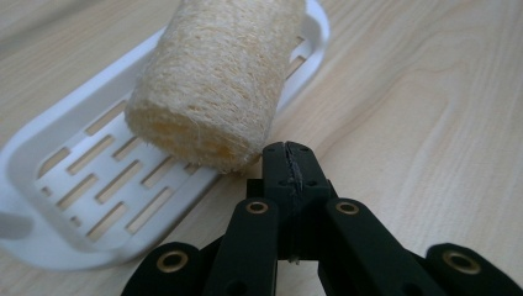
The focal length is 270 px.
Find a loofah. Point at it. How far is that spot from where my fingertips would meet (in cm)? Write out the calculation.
Where the fingertips would meet: at (284, 165), depth ≈ 11.4 cm
Loofah: at (216, 79), depth ≈ 8.7 cm
Forward = object depth - fingertip depth = 8.7 - 11.4 = -2.7 cm
Right of the fingertips ≈ -2.4 cm
Down from the fingertips ≈ -3.0 cm
Straight-line distance = √(forward² + right² + down²) = √((-2.7)² + (-2.4)² + (-3.0)²) = 4.7 cm
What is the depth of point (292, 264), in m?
0.104
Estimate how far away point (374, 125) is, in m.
0.135
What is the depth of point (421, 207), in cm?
12.0
